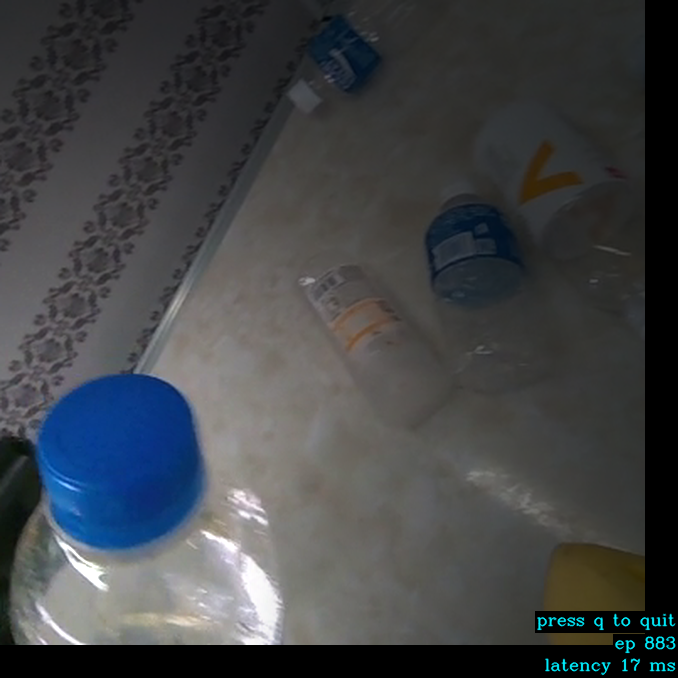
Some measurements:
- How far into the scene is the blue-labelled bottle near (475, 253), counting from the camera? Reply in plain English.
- The camera is 0.437 m from the blue-labelled bottle near (475, 253).
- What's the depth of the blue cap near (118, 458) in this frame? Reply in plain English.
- The blue cap near (118, 458) sits about 0.122 m away.
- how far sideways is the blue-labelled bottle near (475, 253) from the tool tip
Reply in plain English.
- For the blue-labelled bottle near (475, 253): 0.142 m right.
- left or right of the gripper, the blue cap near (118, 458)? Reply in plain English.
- left
